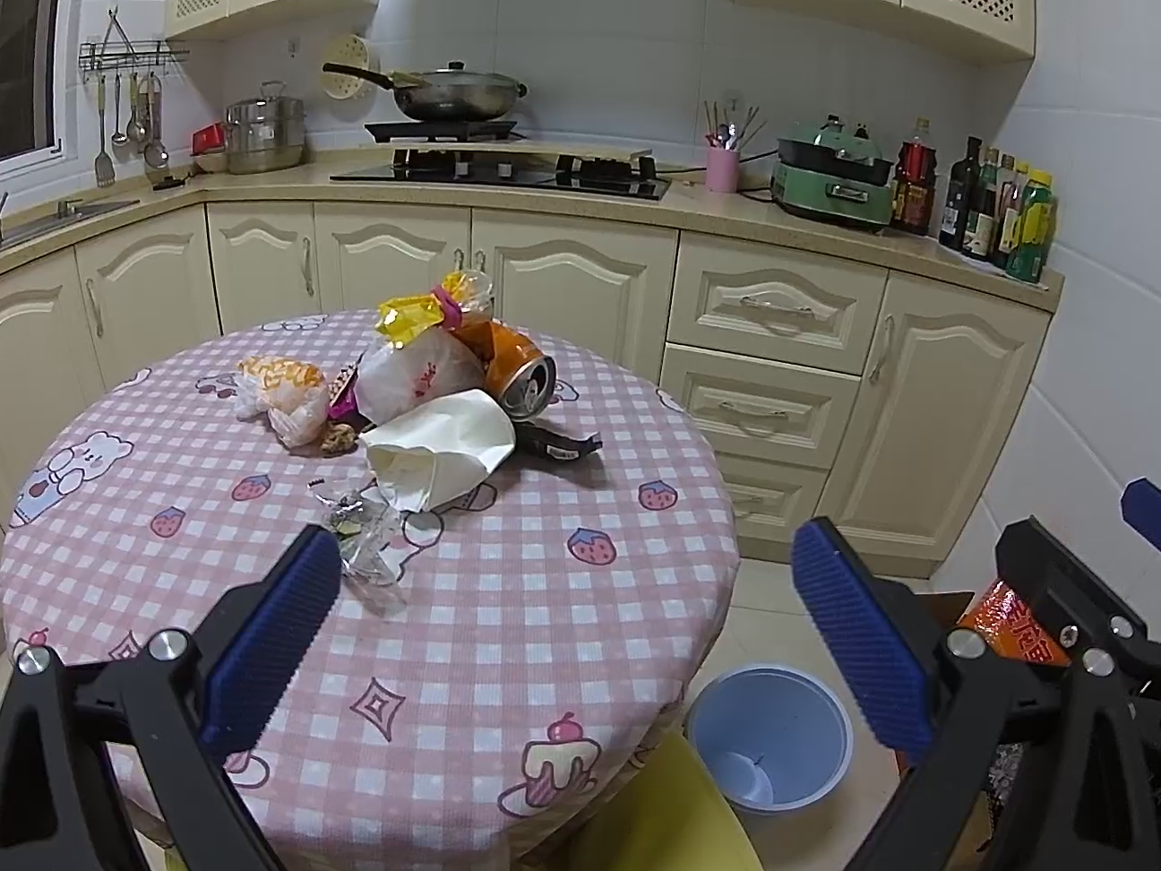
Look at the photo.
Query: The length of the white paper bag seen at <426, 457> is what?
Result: Approx. 0.095 m.
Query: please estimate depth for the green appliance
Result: Approx. 0.948 m.
